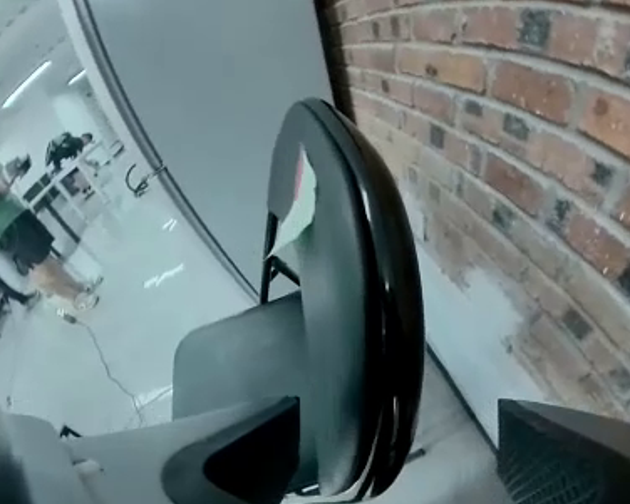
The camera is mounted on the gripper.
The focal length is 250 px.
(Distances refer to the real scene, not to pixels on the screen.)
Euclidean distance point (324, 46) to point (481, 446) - 1180 mm
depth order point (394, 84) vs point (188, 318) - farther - Point (188, 318)
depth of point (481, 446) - 485 mm
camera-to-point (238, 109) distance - 638 mm
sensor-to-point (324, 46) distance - 586 mm
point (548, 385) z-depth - 268 mm
